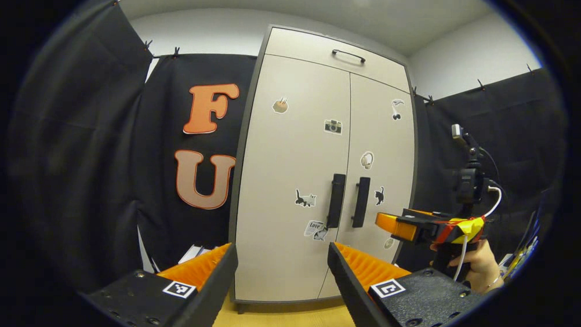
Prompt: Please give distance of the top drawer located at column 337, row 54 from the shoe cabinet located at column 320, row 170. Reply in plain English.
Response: 0.417 meters

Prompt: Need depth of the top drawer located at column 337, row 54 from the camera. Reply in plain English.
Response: 0.479 meters or so.

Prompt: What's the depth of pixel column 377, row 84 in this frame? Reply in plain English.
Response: About 0.501 meters from the camera.

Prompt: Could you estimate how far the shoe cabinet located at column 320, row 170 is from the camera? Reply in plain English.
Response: The camera is 0.437 meters from the shoe cabinet located at column 320, row 170.

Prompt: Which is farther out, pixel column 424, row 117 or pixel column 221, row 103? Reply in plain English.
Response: Pixel column 424, row 117 is more distant.

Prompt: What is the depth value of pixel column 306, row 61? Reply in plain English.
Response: It's about 0.453 meters away.

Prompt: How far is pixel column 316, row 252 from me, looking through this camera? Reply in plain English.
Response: Pixel column 316, row 252 sits about 0.431 meters away.

